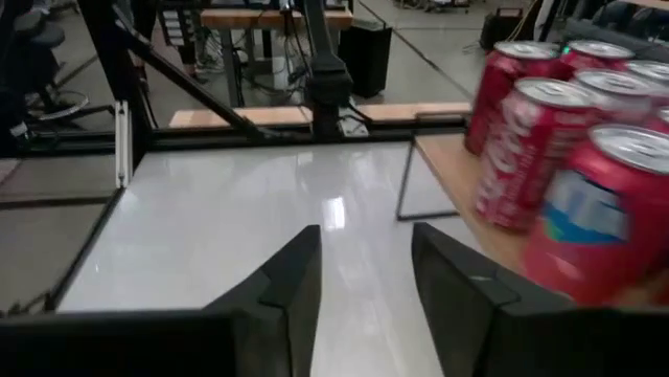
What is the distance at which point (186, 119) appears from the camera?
0.738 m

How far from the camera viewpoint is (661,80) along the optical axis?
0.288 meters

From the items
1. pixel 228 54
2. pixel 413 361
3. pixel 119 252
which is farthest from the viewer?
pixel 228 54

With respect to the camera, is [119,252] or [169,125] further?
[169,125]

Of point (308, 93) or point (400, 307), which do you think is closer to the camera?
point (400, 307)

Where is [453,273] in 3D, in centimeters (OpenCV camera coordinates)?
(2.7, 1.9, 7.5)

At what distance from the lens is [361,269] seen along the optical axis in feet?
1.498

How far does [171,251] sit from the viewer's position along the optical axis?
468 mm

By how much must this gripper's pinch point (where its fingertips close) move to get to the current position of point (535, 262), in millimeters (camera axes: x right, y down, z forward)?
(141, 37, 142)

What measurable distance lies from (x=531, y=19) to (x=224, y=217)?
351.2 cm

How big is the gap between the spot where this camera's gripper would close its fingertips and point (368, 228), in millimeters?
413

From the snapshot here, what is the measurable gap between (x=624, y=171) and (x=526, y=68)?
0.190m

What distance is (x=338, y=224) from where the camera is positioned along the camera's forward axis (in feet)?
1.719

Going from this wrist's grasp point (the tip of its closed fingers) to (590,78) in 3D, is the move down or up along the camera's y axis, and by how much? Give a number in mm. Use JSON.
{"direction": "up", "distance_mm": 114}

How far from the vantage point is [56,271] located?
436 mm

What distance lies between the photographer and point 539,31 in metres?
3.014

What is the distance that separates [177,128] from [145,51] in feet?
0.555

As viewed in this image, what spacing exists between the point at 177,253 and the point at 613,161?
0.477m

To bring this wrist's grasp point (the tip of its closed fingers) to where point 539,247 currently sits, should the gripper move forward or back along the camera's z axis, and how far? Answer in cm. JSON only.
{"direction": "forward", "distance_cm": 13.8}

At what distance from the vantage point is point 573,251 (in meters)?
0.222

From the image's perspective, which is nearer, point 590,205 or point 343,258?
point 590,205

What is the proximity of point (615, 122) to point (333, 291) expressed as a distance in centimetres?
32.9

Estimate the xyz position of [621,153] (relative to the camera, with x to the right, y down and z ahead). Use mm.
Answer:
(167, -20, 194)

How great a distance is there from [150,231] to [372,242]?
0.328 metres

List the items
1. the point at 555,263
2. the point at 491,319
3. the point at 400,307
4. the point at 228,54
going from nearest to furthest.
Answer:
the point at 491,319, the point at 555,263, the point at 400,307, the point at 228,54

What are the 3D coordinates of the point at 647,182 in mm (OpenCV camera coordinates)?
(172, -3, 183)

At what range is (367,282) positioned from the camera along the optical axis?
0.440m
